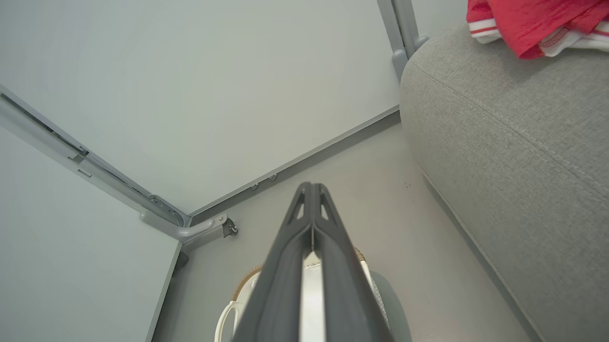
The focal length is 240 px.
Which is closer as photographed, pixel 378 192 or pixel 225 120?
pixel 378 192

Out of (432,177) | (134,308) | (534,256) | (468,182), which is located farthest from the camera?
(134,308)

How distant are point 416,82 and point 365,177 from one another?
37.6 centimetres

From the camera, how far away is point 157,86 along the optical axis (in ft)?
2.083

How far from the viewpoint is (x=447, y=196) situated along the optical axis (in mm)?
386

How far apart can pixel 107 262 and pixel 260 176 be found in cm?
50.1

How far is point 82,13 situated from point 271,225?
72.8 centimetres

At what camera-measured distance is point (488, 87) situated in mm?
249

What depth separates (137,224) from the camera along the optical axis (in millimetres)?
736

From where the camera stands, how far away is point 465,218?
34.6 cm

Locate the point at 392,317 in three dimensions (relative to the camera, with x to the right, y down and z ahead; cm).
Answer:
(16.8, 28.0, 44.0)

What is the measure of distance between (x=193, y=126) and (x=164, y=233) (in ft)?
1.298

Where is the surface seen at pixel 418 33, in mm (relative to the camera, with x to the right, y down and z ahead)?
(301, -363, 608)

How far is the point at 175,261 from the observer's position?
800 millimetres

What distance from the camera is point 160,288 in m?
0.711

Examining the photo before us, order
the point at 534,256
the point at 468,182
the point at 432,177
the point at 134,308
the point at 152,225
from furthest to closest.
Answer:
1. the point at 152,225
2. the point at 134,308
3. the point at 432,177
4. the point at 468,182
5. the point at 534,256

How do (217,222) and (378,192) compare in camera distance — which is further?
(217,222)

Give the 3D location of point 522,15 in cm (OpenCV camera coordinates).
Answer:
(19.6, -14.0, 19.9)

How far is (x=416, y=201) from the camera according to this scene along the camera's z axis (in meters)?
0.569

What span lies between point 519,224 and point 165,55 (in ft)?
2.478

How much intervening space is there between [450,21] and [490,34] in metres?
0.461

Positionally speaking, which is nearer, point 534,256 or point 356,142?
point 534,256

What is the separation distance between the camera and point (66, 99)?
0.622 m
